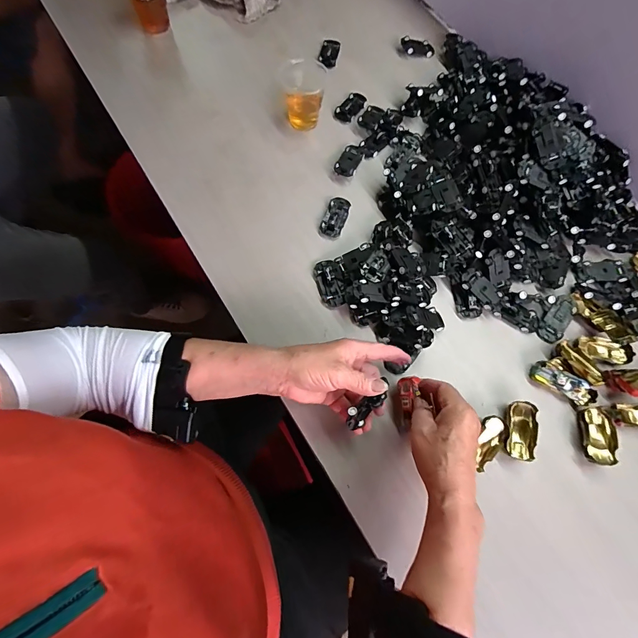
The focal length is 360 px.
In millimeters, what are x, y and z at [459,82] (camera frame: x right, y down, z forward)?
(211, -354, 543)

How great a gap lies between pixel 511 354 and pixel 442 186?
0.23 m

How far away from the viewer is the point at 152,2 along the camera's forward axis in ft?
1.84

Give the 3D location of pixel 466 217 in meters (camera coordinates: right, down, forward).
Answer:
(0.196, -0.135, 0.480)

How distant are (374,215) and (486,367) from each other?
0.831ft

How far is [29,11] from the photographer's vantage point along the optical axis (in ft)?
2.89

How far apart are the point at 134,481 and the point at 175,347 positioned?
13.9 cm

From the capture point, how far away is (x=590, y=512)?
1.341ft

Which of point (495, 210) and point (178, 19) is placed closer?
point (495, 210)

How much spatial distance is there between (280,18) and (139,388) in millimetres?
665

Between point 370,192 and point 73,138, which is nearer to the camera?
point 370,192

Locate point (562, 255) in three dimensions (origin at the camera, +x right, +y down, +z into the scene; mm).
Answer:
(329, -85, 489)

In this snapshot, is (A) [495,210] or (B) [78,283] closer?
(A) [495,210]

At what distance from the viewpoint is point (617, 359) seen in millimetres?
459

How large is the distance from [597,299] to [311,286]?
1.243ft

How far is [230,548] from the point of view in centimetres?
32.0

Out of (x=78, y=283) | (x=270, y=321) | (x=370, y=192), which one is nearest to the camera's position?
(x=270, y=321)

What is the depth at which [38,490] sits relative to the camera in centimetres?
21.3

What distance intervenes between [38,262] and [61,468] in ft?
2.14

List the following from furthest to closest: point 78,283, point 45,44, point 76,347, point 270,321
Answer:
point 45,44
point 78,283
point 270,321
point 76,347

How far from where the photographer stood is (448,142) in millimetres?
536

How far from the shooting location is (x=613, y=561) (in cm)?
40.0

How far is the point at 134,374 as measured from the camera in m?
0.36
